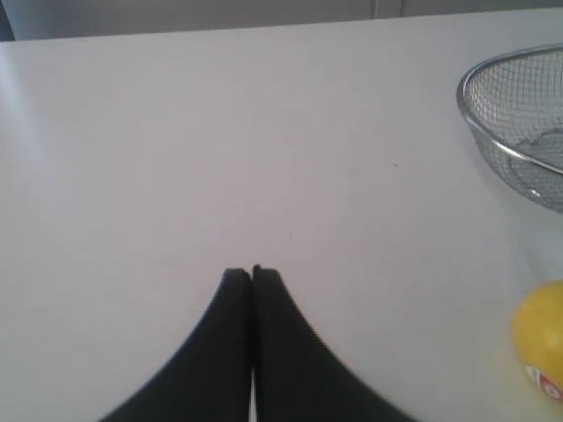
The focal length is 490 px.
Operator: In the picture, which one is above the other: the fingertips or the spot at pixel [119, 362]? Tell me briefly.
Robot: In the picture, the fingertips are above the spot at pixel [119, 362].
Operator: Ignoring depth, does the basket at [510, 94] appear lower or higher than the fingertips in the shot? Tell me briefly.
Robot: In the shot, the basket at [510, 94] appears higher than the fingertips.
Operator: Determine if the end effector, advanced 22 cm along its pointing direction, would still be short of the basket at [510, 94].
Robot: yep
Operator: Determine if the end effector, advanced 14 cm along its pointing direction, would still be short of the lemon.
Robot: nope
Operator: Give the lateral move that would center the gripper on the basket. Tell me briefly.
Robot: About 23.2 cm right, I think.
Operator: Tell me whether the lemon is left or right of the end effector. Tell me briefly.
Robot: Right.
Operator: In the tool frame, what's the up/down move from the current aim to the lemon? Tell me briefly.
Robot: 8.0 cm down.
